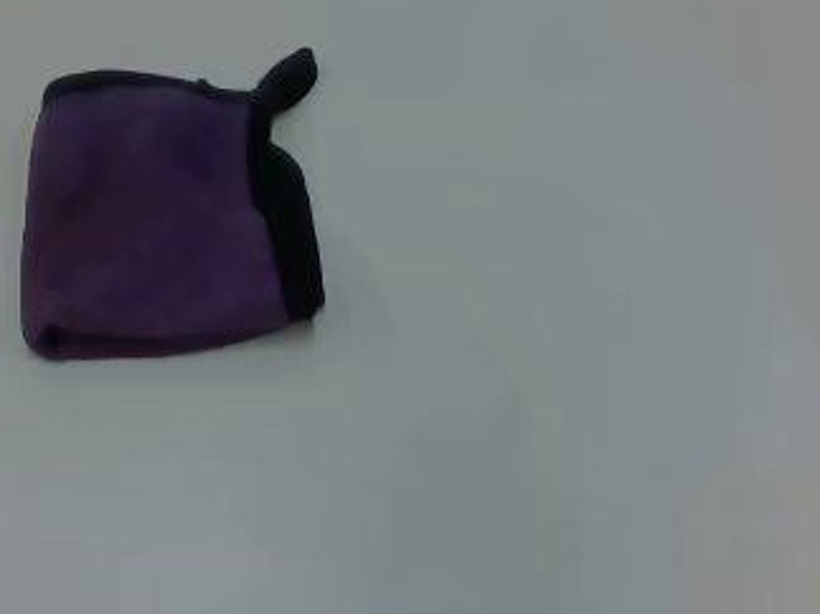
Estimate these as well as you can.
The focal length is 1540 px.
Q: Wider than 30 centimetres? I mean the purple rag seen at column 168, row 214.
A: no
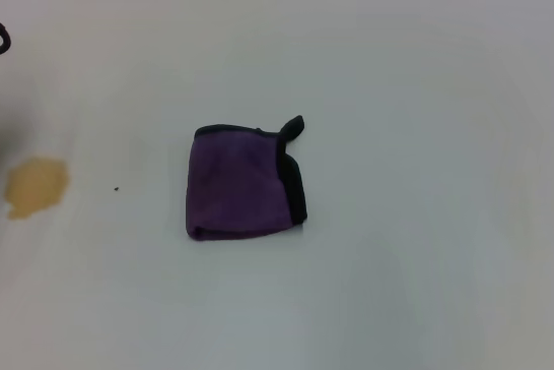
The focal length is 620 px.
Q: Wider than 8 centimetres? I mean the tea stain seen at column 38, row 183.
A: no
